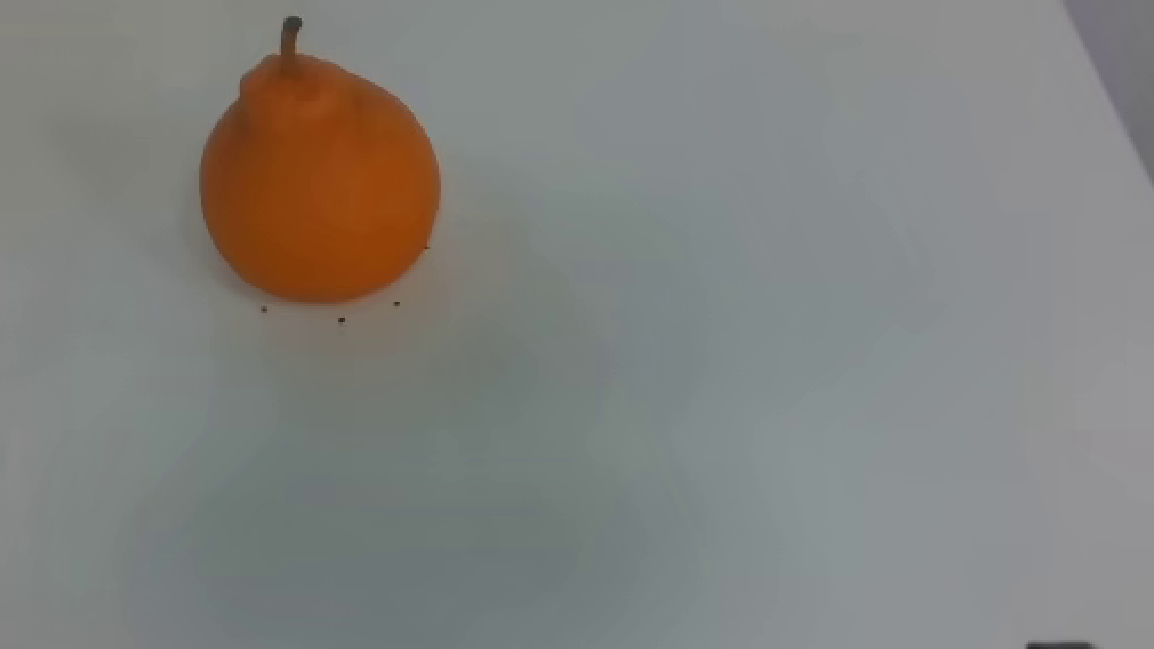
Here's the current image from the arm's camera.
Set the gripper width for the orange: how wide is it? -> ~0.085 metres
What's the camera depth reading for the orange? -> ~0.465 metres
